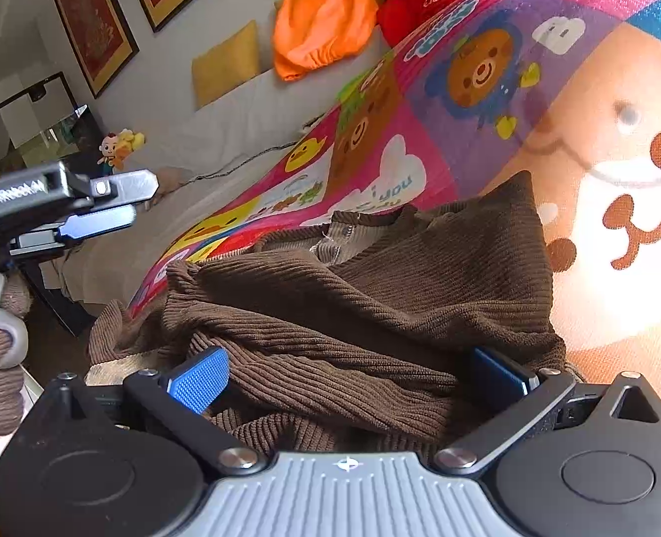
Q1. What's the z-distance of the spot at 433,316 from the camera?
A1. 14 cm

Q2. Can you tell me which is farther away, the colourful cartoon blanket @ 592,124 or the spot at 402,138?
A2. the spot at 402,138

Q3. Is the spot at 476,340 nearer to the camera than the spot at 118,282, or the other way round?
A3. the spot at 476,340

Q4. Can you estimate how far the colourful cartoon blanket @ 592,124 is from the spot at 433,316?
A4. 15 cm

